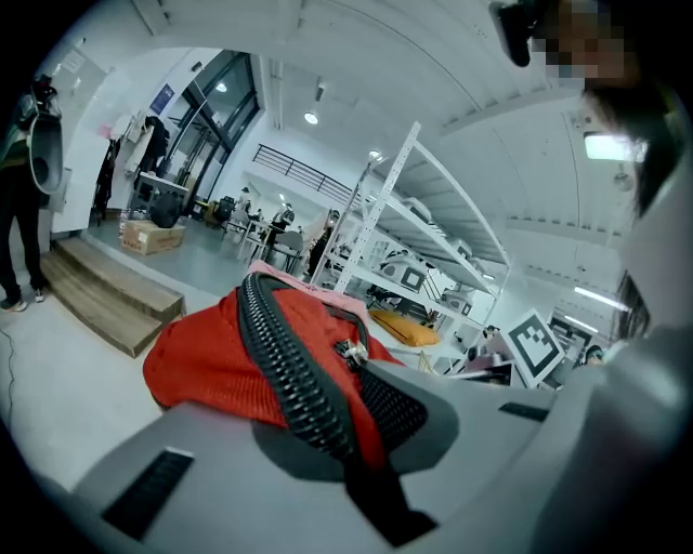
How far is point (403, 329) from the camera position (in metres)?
1.12

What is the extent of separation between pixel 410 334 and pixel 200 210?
560.9 centimetres

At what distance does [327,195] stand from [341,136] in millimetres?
2110

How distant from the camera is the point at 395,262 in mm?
1214

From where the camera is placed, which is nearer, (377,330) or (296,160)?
(377,330)

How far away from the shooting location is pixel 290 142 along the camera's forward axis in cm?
481.1

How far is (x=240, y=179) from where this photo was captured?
4193 mm

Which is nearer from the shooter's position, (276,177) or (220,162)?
(220,162)

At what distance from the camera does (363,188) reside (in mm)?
1156

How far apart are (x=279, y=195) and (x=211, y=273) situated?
4548 mm

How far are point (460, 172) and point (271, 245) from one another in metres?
2.88

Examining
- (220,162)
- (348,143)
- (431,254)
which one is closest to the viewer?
(431,254)

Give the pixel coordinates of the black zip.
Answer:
[284, 367]

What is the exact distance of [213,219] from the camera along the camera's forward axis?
3653 millimetres

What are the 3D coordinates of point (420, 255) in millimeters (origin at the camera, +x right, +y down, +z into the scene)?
(781, -219, 1644)

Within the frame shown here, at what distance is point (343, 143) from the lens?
185.73 inches

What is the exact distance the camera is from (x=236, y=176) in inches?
161.00

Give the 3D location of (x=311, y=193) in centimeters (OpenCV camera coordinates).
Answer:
(-131.2, -305.7, 553.0)
